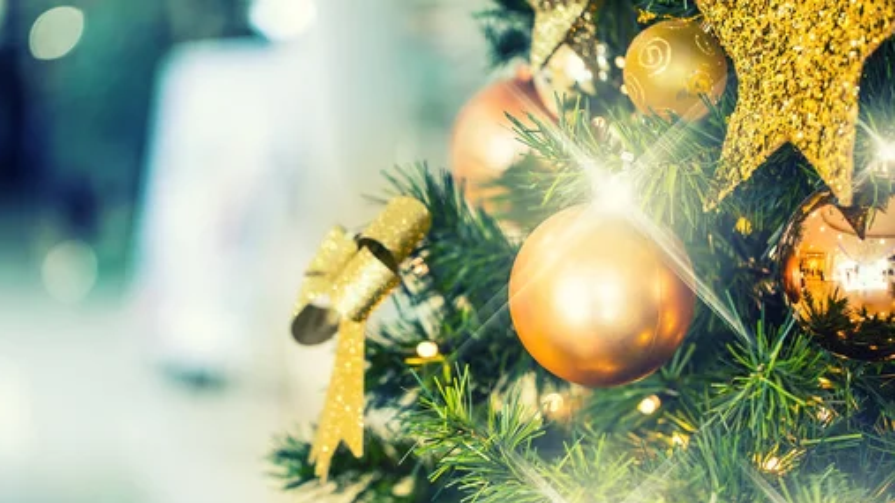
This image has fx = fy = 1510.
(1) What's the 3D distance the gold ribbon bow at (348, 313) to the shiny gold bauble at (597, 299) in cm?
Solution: 14.1cm
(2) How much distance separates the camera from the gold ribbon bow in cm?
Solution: 70.9cm
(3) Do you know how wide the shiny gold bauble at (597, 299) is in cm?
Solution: 7.6cm
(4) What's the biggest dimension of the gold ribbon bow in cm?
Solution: 13.4cm
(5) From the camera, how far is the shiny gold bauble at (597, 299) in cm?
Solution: 61.2cm
